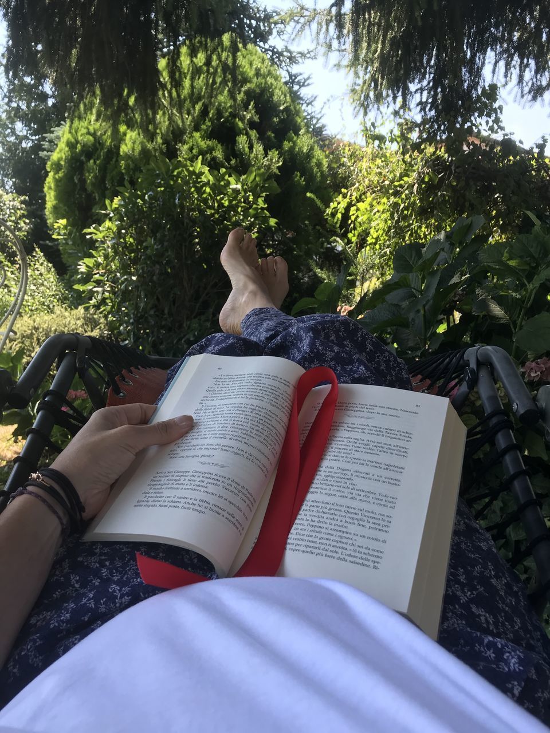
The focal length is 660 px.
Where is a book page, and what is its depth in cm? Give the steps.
Pixel: (369, 490)
Endpoints: (350, 583), (392, 389)
Span in pixels = √((392 - 350)² + (583 - 389)²) = 198 px
Actual span ≈ 15.3 cm
Distance = focal length × actual span / span in pixels = 660 × 15.3 / 198 = 51.0 cm
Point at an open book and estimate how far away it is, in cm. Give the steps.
Pixel: (345, 497)
Endpoints: (142, 453), (453, 509)
Span in pixels = √((453 - 142)² + (509 - 453)²) = 316 px
Actual span ≈ 24.9 cm
Distance = focal length × actual span / span in pixels = 660 × 24.9 / 316 = 52.0 cm
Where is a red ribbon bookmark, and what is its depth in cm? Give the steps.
Pixel: (281, 494)
Endpoints: (180, 586), (336, 379)
Span in pixels = √((336 - 180)² + (586 - 379)²) = 259 px
Actual span ≈ 20.7 cm
Distance = focal length × actual span / span in pixels = 660 × 20.7 / 259 = 52.7 cm
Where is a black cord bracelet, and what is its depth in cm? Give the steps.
Pixel: (62, 500)
Endpoints: (40, 469), (83, 523)
Span in pixels = √((83 - 40)² + (523 - 469)²) = 69 px
Actual span ≈ 5.5 cm
Distance = focal length × actual span / span in pixels = 660 × 5.5 / 69 = 52.6 cm
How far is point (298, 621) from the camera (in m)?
0.372
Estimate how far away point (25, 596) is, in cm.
48.0
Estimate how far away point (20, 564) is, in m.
0.483
